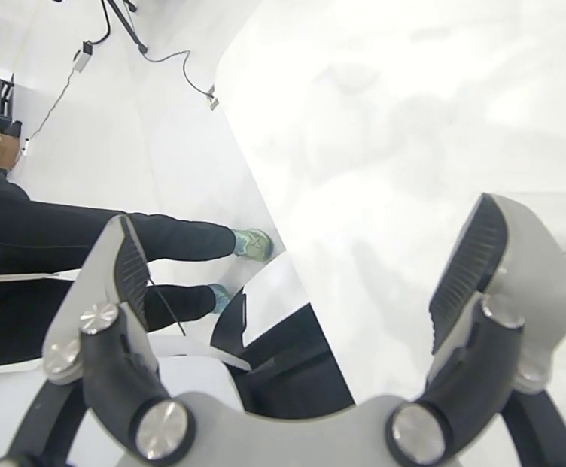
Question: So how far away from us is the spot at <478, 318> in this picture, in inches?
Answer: 3.0 in

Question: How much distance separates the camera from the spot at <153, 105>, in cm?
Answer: 202.2 cm

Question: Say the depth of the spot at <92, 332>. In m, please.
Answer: 0.081 m

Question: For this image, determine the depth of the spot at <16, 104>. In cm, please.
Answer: 425.9 cm

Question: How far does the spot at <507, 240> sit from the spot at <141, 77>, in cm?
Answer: 256.5 cm

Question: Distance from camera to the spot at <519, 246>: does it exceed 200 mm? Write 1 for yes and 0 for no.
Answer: 0

